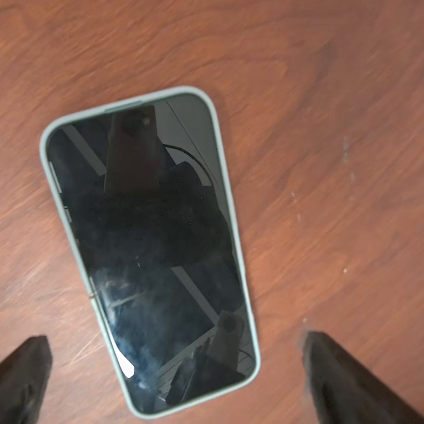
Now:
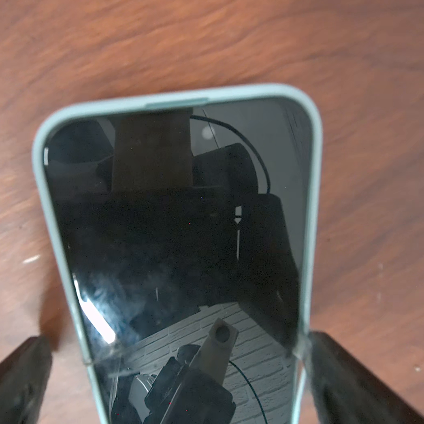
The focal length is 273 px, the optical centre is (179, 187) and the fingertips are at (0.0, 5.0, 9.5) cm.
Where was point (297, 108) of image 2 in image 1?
[199, 99]
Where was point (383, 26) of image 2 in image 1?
[247, 37]
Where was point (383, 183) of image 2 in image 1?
[276, 135]
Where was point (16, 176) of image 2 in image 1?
[31, 172]
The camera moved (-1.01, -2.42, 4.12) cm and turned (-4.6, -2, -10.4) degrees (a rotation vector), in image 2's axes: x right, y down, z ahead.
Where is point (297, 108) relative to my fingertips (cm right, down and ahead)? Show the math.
In image 1: (199, 99)
Lens distortion: small
With the camera's turn undone = (199, 99) rotated by (4.6, 2, 10.4) degrees = (227, 80)
Parallax in x = 227 - 297 = -70 px
Pixels from centre = 227 - 179 = 48 px
Depth = (focal length * move right - pixels from centre * move ahead) / parallax = (273 * (-1.01) - 48 * 4.12) / (-70) = (-275.73 - 197.76) / (-70) = -473.49 / (-70) = 6.8 cm
Right of the camera: about 2.9 cm
Down from the camera: about -1.8 cm
Offset = (right, down, depth) - fingertips = (2.9, -1.8, 6.8) - (0.0, 5.0, 9.5) = (2.9, -6.8, -2.7) cm
Would the fingertips close on that exact spot? no
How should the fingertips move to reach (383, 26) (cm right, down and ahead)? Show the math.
In image 1: (247, 37)
Lens distortion: small
With the camera's turn undone = (247, 37) rotated by (4.6, 2, 10.4) degrees = (290, 22)
Parallax in x = 290 - 383 = -93 px
Pixels from centre = 290 - 179 = 111 px
Depth = (focal length * move right - pixels from centre * move ahead) / parallax = (273 * (-1.01) - 111 * 4.12) / (-93) = (-275.73 - 457.32) / (-93) = -733.05 / (-93) = 7.9 cm
Right of the camera: about 5.9 cm
Down from the camera: about -4.4 cm
Offset = (right, down, depth) - fingertips = (5.9, -4.4, 7.9) - (0.0, 5.0, 9.5) = (5.9, -9.4, -1.6) cm
Would the fingertips close on that exact spot? no
